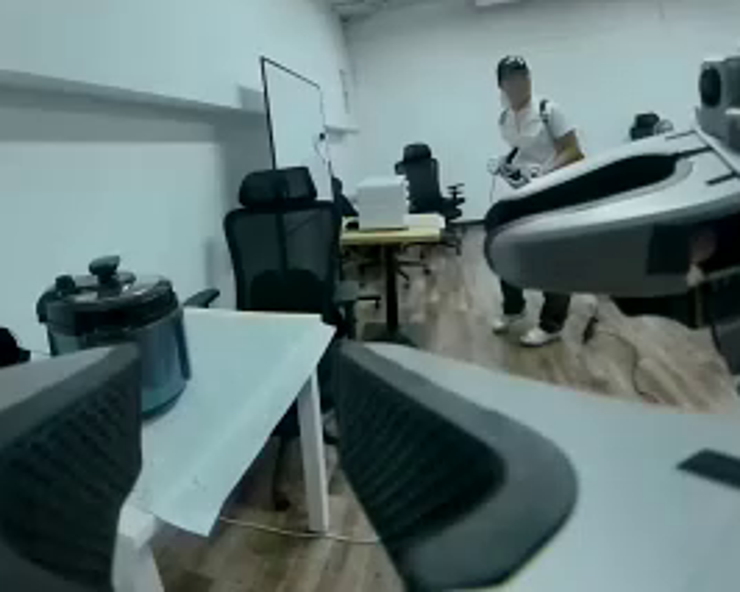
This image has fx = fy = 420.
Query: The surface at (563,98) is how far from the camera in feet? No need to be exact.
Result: 16
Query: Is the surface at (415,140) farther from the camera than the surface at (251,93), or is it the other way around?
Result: surface at (415,140)
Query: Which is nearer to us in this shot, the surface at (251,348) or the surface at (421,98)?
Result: surface at (251,348)
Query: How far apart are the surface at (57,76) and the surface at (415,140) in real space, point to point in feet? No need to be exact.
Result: 16
